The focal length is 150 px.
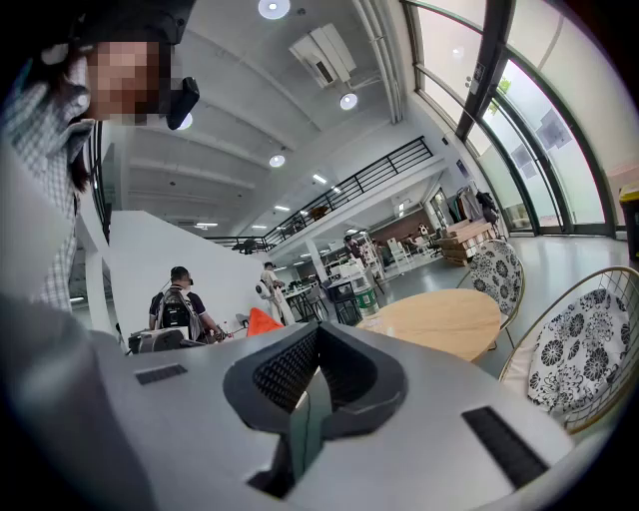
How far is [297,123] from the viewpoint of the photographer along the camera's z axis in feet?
13.16

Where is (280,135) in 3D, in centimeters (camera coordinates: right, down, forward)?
(-131.8, -380.1, 421.1)

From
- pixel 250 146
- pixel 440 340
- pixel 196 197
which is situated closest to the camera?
pixel 440 340

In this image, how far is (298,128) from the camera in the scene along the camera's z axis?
4.20 meters

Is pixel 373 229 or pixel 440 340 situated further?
pixel 373 229

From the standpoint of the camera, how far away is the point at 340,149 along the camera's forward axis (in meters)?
4.56

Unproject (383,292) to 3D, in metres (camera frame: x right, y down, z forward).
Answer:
(1.411, 0.947, 3.125)

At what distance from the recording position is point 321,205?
5520mm

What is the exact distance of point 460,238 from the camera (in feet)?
7.03

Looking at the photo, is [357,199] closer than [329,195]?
Yes

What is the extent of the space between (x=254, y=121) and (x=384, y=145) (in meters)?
4.07

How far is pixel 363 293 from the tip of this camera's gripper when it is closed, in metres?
0.57

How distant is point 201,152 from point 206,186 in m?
1.37

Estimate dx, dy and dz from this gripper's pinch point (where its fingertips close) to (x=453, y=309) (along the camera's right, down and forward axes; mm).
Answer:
(493, 165, 315)

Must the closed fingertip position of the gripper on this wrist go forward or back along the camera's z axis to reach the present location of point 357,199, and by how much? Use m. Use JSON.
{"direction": "forward", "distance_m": 4.438}

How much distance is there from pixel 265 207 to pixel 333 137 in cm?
372.6

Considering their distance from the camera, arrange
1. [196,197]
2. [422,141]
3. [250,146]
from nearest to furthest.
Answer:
[422,141] < [250,146] < [196,197]

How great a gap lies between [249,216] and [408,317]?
272.63 inches

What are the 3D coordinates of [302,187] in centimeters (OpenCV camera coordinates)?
(-69.5, -244.5, 559.5)

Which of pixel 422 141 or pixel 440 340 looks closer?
pixel 440 340

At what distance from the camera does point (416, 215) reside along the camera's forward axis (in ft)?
19.15

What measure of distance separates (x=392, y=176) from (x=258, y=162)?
4537 millimetres

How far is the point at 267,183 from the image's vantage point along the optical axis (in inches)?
223.14

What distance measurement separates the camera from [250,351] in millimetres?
62

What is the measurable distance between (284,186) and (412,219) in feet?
18.12

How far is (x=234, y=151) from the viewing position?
13.027 ft

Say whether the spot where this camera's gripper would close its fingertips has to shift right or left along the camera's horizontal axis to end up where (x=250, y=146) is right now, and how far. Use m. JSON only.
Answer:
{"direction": "left", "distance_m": 2.315}
